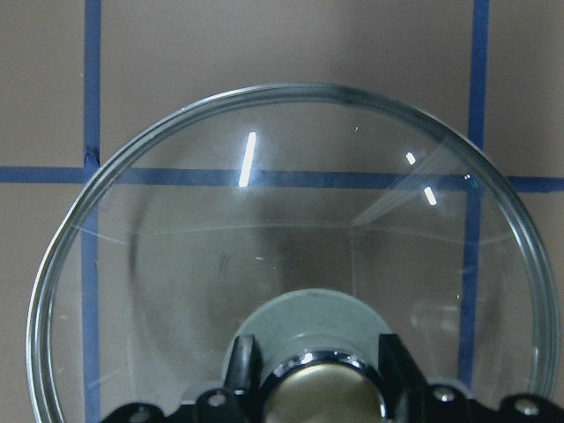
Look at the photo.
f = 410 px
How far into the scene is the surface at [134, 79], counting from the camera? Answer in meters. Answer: ~0.25 m
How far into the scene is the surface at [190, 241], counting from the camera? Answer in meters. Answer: ~0.25 m
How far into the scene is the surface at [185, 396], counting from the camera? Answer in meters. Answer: ~0.25 m
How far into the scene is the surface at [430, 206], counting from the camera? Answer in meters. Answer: ~0.26 m
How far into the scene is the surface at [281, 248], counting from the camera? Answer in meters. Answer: ~0.25 m
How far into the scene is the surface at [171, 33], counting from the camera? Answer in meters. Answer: ~0.25 m
